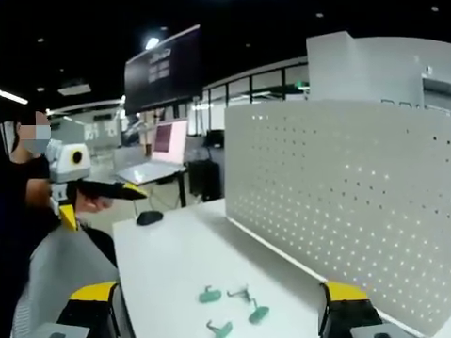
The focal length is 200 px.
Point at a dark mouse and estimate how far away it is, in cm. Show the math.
Pixel: (149, 217)
Opposite edges: (137, 217), (162, 217)
Apparent size = 162 - 137 = 25 px
Actual size ~ 8.6 cm
Depth = focal length * actual size / apparent size = 200 * 8.6 / 25 = 68.8 cm
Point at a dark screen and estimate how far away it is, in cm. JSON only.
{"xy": [163, 71], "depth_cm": 76.4}
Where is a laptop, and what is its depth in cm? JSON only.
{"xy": [162, 152], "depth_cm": 103.7}
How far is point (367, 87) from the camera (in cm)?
176.1
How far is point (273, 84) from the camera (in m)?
3.914
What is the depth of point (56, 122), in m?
4.032
